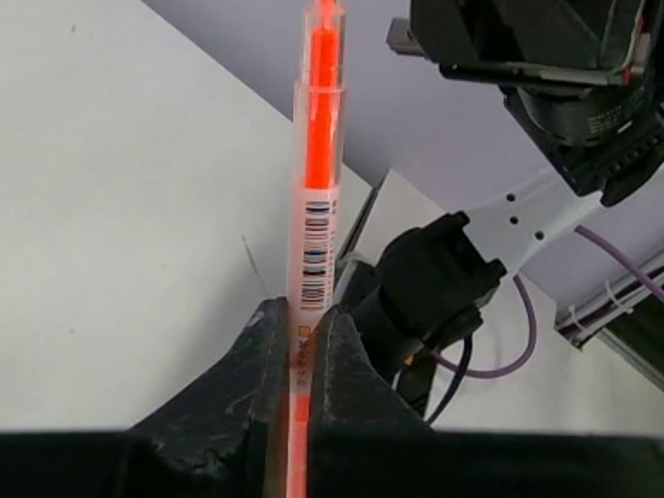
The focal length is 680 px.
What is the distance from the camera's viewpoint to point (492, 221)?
1.639 feet

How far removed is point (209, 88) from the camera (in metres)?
0.713

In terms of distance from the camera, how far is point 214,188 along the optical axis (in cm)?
61.9

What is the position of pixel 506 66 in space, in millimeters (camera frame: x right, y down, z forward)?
(49, -51, 190)

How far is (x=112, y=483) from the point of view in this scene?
0.125 ft

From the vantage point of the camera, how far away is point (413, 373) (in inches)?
23.66

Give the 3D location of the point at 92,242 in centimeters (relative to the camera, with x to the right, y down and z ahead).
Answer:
(-17.7, -0.5, 50.1)

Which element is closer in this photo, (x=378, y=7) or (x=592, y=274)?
(x=378, y=7)

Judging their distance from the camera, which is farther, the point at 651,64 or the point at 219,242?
the point at 219,242

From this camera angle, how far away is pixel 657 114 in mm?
340

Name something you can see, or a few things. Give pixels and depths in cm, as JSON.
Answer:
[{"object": "thin orange pen", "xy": [318, 140], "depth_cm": 12.3}]

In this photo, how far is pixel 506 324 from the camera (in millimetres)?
769

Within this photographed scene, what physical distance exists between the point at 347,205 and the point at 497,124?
18.9 cm

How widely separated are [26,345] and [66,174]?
15.8 centimetres

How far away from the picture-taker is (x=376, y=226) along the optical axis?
2.387 ft

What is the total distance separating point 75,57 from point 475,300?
0.417 meters

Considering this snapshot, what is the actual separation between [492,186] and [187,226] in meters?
0.379

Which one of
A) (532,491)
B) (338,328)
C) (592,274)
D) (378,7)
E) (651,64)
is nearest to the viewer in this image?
(532,491)
